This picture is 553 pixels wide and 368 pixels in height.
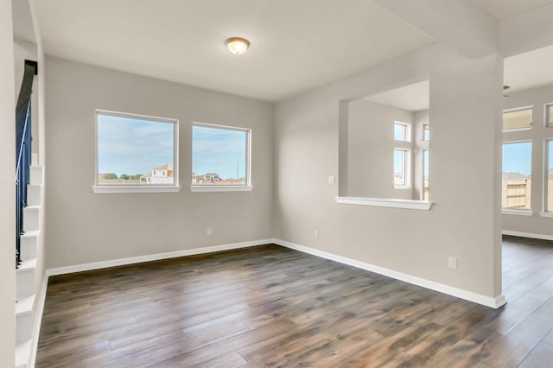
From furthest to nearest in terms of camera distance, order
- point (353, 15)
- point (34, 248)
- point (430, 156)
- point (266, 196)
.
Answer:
point (266, 196) > point (430, 156) > point (353, 15) > point (34, 248)

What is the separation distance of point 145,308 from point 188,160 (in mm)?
2570

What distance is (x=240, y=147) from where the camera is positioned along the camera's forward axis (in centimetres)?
566

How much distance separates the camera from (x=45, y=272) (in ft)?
11.9

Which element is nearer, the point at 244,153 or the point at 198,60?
the point at 198,60

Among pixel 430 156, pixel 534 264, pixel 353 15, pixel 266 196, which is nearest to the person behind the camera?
pixel 353 15

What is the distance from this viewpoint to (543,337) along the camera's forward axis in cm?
239

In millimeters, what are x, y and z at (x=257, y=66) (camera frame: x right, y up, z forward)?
(-264, 1589, 4086)

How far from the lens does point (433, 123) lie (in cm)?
346

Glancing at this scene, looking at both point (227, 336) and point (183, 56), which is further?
point (183, 56)

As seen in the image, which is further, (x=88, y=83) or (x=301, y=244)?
(x=301, y=244)

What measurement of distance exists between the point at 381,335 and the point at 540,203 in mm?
5949

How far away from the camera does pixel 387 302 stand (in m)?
3.06

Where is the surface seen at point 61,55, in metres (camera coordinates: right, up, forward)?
(-2.69, 1.61, 3.77)

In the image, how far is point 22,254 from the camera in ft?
6.73

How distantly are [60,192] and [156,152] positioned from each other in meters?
1.37

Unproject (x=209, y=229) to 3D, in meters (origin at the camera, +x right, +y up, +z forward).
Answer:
(-1.14, -0.78, 5.15)

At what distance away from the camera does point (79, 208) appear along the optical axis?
401 cm

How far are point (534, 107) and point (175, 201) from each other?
7286 millimetres

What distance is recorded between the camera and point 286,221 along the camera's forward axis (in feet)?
18.5

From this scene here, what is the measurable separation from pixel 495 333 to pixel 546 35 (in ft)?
8.64

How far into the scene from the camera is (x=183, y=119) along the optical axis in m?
4.84

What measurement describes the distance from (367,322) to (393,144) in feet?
18.5
